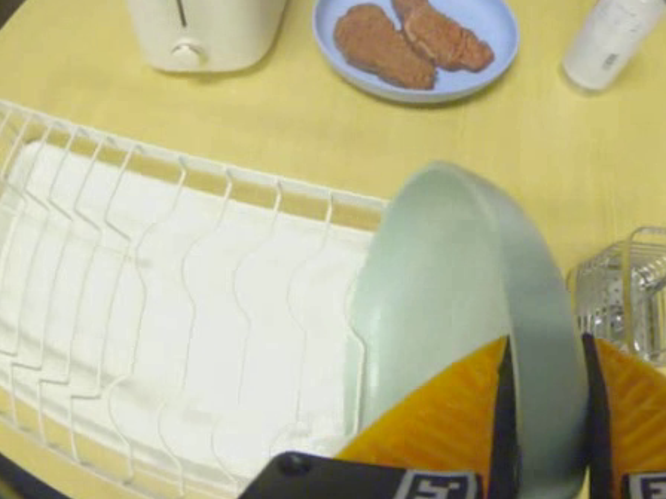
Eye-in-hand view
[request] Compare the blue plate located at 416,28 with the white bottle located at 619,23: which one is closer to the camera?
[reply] The white bottle.
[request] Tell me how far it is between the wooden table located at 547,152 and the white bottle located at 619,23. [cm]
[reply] 15.4 centimetres.
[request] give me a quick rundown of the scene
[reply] A gripper with orange finger pads is holding a pale green dish at the right end of a white wire dish rack. The rack sits on a yellowish table, with a white appliance, a blue plate of brown meat-like pieces and a white bottle behind it. A metal wire basket is at the right edge.
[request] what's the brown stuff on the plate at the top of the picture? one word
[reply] Meat
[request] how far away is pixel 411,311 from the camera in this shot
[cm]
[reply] 25.5 centimetres.
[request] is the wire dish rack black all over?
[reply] No, the dish rack's wires are white.
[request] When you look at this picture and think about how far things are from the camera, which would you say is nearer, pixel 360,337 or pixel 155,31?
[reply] Pixel 360,337.
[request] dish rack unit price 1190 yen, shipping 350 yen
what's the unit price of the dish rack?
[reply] 1190 yen
